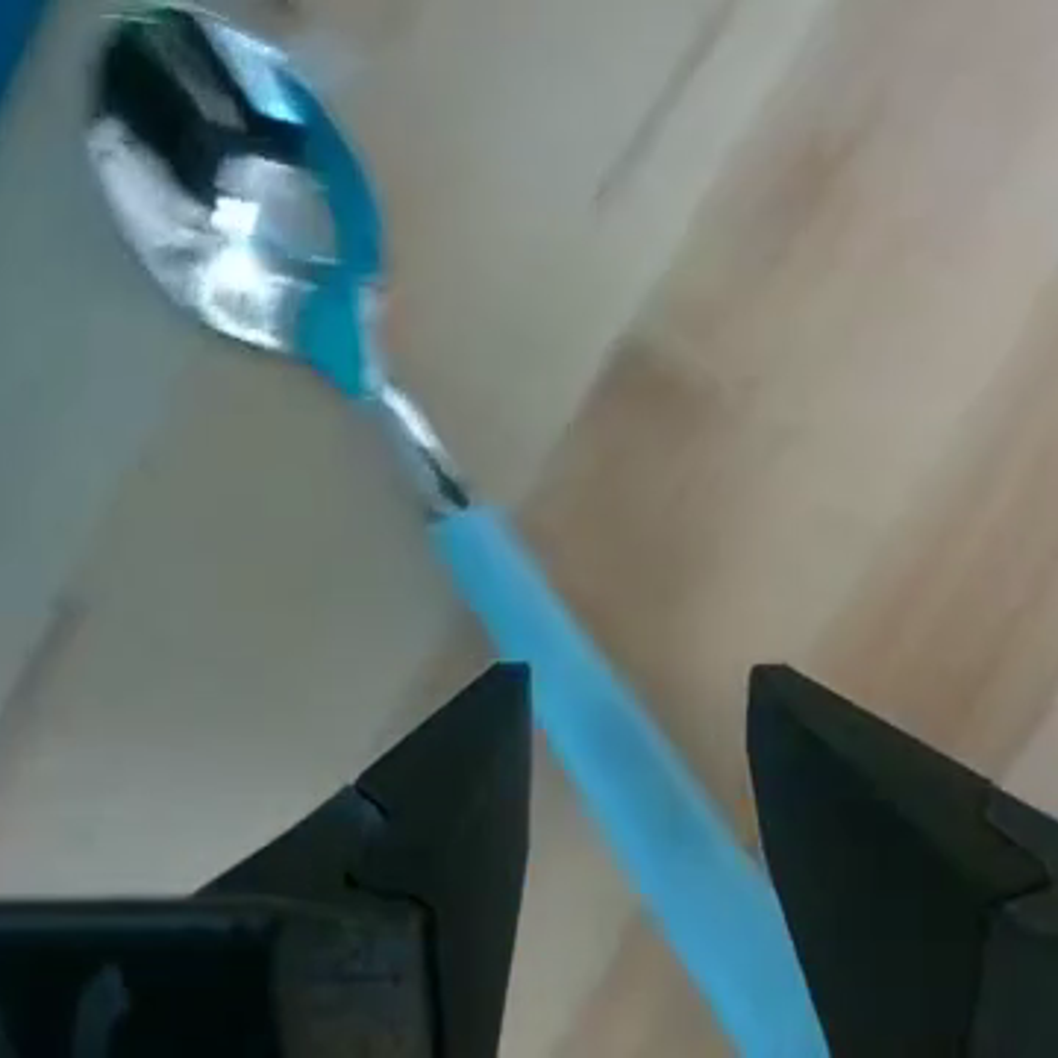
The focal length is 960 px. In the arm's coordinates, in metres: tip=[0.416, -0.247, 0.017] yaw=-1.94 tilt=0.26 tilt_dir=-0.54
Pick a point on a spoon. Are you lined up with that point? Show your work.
Spoon: pixel (545, 633)
Going straight down, the gripper lands at: (629, 678)
Offset right in the image ≈ -0.011 m
Offset up in the image ≈ 0.006 m
Image right, in the arm's axes = (cos(yaw), sin(yaw)) = (cos(-1.94), sin(-1.94)) = (-0.361, -0.933)
Image up, in the arm's axes = (-sin(yaw), cos(yaw)) = (0.933, -0.361)
Move = offset right · image right + offset up · image up = -0.011 · (-0.361, -0.933) + 0.006 · (0.933, -0.361) = (0.010, 0.008) m
Target = tip + move = (0.416, -0.247) + (0.010, 0.008) = (0.426, -0.239) m
Length of the move = √(0.010² + 0.008²) = 0.013 m
Lined up (within 0.02 m)? 0.013 < 0.02, so yes
